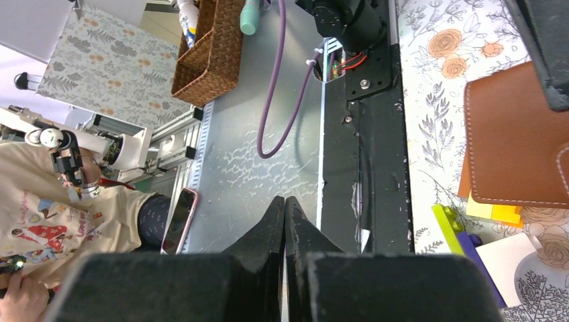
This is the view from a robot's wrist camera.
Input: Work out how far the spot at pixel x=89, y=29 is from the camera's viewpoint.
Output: ~1.88 m.
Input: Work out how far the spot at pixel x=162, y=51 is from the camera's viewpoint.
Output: ~2.15 m.
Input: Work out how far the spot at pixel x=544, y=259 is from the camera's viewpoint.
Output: ~0.24 m.
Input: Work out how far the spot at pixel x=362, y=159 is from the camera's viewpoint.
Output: ~0.39 m.
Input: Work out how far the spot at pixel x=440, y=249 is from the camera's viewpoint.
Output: ~0.30 m.
